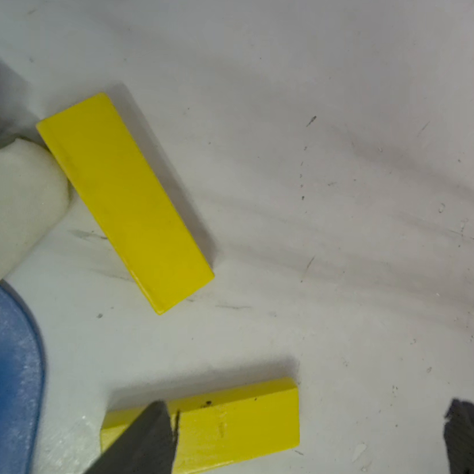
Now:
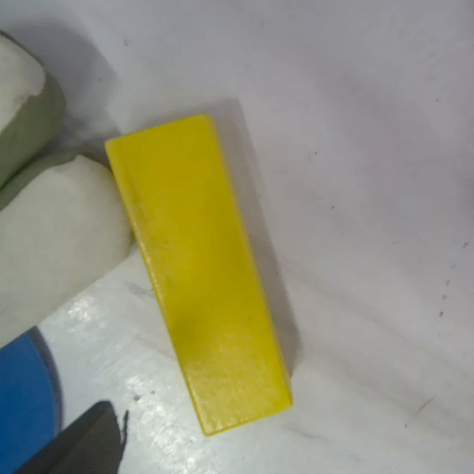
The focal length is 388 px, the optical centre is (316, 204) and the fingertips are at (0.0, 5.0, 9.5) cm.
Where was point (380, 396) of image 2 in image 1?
[278, 265]
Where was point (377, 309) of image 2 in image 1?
[259, 205]
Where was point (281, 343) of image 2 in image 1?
[200, 246]
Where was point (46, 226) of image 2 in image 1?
[2, 194]
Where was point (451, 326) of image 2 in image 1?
[312, 204]
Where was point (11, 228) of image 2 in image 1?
out of view
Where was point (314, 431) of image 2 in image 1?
[239, 303]
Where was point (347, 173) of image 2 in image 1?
[213, 117]
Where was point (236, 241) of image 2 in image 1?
[147, 174]
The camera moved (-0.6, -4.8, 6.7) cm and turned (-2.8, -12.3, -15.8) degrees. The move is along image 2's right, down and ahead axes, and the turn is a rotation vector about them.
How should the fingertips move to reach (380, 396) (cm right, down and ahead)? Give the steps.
Match in image 1: (278, 265)
Lens distortion: small
Without the rotation = (278, 265) rotated by (2.8, 12.3, 15.8) degrees = (348, 245)
Parallax in y = 245 - 396 = -151 px
Pixels from centre = 245 - 204 = 41 px
Depth = (focal length · move down - pixels from centre · move ahead) / parallax = (388 · (-4.8) - 41 · 6.7) / (-151) = (-1862.4 - 274.7) / (-151) = -2137.1 / (-151) = 14.2 cm
Right of the camera ≈ 2.3 cm
Down from the camera ≈ 6.6 cm
Offset = (right, down, depth) - fingertips = (2.3, 6.6, 14.2) - (0.0, 5.0, 9.5) = (2.3, 1.6, 4.7) cm
Between the fingers? no
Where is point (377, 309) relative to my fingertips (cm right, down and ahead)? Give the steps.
Match in image 1: (259, 205)
Lens distortion: small
Without the rotation = (259, 205) rotated by (2.8, 12.3, 15.8) degrees = (346, 182)
Parallax in y = 182 - 309 = -127 px
Pixels from centre = 182 - 204 = -22 px
Depth = (focal length · move down - pixels from centre · move ahead) / parallax = (388 · (-4.8) - (-22) · 6.7) / (-127) = (-1862.4 - (-147.4)) / (-127) = -1715 / (-127) = 13.5 cm
Right of the camera ≈ 2.1 cm
Down from the camera ≈ 3.4 cm
Offset = (right, down, depth) - fingertips = (2.1, 3.4, 13.5) - (0.0, 5.0, 9.5) = (2.1, -1.6, 4.0) cm
Between the fingers? no
